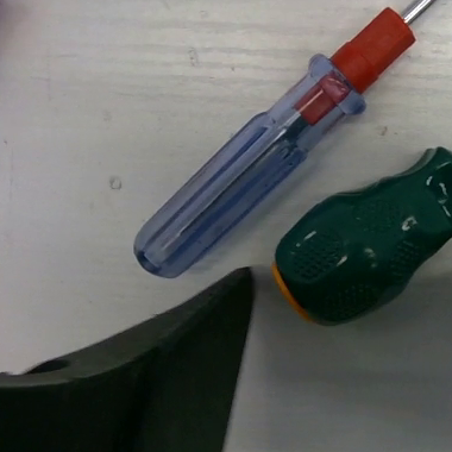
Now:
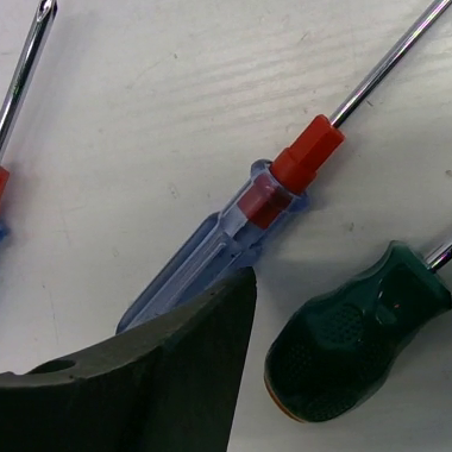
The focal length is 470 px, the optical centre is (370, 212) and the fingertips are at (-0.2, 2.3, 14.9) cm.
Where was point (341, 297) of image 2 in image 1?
[375, 192]
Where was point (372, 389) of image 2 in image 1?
[394, 293]
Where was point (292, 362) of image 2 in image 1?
[313, 249]
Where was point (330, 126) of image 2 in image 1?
[402, 22]
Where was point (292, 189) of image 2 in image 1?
[354, 86]
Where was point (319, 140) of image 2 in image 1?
[387, 37]
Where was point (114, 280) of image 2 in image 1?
[99, 150]
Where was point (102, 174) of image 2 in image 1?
[110, 22]
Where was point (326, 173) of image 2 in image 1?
[384, 76]
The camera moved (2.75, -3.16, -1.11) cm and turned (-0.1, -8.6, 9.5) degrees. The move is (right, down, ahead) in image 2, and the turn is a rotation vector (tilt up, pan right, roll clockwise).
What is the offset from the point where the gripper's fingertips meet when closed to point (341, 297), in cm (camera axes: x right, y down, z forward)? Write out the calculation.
Same point in image 1: (375, 192)
Lens distortion: small
Without the rotation = (375, 192) rotated by (0.1, 8.6, -9.5) degrees = (442, 184)
Parallax in y = 184 - 297 = -113 px
Pixels from centre = 184 - 212 = -28 px
Depth = (focal length * move down - pixels from centre * move ahead) / parallax = (470 * (-3.16) - (-28) * (-1.11)) / (-113) = (-1485.2 - 31.08) / (-113) = -1516.28 / (-113) = 13.4 cm
Right of the camera = (x - centre x) * depth / focal length = (341 - 370) * 13.4 / 470 = -0.8 cm
Down from the camera = (y - centre y) * depth / focal length = (297 - 212) * 13.4 / 470 = 2.4 cm
Offset = (right, down, depth) - fingertips = (-0.8, 2.4, 13.4) - (-0.2, 2.3, 14.9) = (-0.6, 0.1, -1.5) cm
Is that point where the fingertips would close? yes
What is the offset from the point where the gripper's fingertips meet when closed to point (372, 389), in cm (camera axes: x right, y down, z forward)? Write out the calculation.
Same point in image 1: (394, 293)
Lens distortion: small
Without the rotation = (394, 293) rotated by (0.1, 8.6, -9.5) degrees = (479, 283)
Parallax in x = 479 - 372 = 107 px
Pixels from centre = 479 - 370 = 109 px
Depth = (focal length * move right - pixels from centre * move ahead) / parallax = (470 * 2.75 - 109 * (-1.11)) / 107 = (1292.5 - (-120.99)) / 107 = 1413.49 / 107 = 13.2 cm
Right of the camera = (x - centre x) * depth / focal length = (372 - 370) * 13.2 / 470 = 0.1 cm
Down from the camera = (y - centre y) * depth / focal length = (389 - 212) * 13.2 / 470 = 5.0 cm
Offset = (right, down, depth) - fingertips = (0.1, 5.0, 13.2) - (-0.2, 2.3, 14.9) = (0.3, 2.7, -1.7) cm
Is that point where the fingertips would close? maybe
